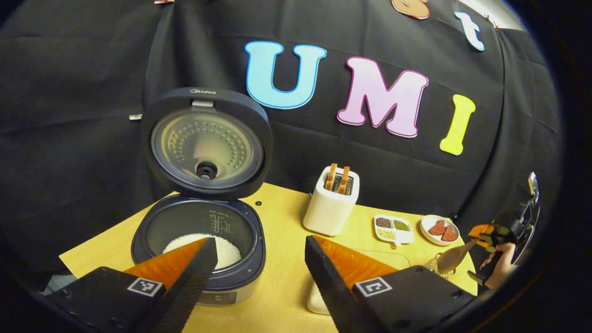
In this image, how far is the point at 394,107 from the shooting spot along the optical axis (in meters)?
0.70

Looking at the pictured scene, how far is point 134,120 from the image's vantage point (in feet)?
2.32

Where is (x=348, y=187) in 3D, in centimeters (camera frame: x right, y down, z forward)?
(15.3, 7.2, 56.9)

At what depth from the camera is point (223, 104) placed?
24.7 cm

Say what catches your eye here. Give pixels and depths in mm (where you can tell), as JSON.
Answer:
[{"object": "divided seasoning dish", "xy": [392, 226], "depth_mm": 628}, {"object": "rice cooker", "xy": [246, 269], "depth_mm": 266}, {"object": "wooden table", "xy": [274, 315]}, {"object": "wire chopstick holder", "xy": [431, 264]}, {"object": "white toaster", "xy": [330, 204], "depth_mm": 527}]

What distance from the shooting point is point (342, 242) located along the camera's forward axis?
56.4 centimetres

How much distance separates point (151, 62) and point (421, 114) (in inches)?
49.85

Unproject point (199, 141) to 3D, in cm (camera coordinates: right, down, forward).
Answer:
(-16.5, -4.8, 31.5)

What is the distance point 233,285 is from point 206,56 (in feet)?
3.07

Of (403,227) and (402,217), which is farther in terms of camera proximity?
(402,217)

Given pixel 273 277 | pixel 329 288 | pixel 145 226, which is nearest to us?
pixel 329 288

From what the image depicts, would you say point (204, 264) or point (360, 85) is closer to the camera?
point (204, 264)

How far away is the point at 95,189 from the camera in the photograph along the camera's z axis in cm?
53.9

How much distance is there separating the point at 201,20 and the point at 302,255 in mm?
1148

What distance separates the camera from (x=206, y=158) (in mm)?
347

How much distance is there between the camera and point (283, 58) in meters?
0.68

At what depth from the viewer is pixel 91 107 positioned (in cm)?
44.4

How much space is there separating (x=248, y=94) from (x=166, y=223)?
2.059 feet
